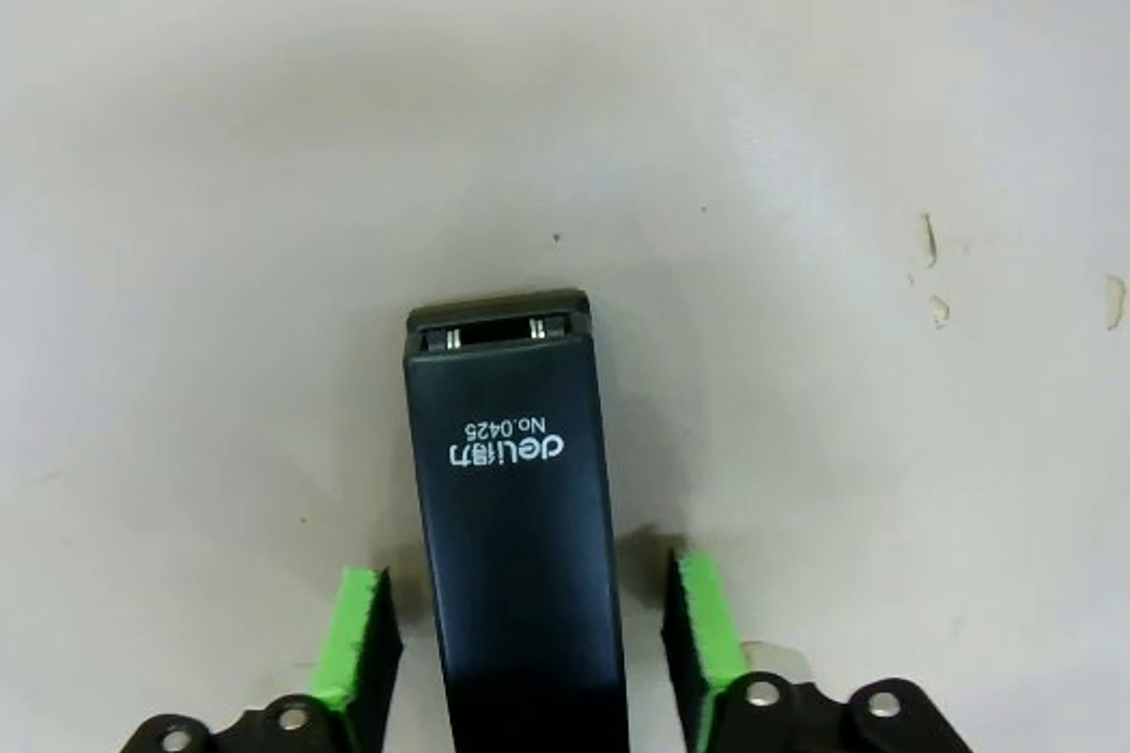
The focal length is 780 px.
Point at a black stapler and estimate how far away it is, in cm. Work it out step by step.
Location: (511, 534)
Endpoints: (434, 590), (616, 572)
Span in pixels = sqrt((616 - 434)^2 + (590 - 572)^2) = 183 px
Real span: about 2.8 cm
Depth = focal length * real span / span in pixels = 780 * 2.8 / 183 = 11.9 cm
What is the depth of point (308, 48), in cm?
13.2
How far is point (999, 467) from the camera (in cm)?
14.6
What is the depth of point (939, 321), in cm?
13.9
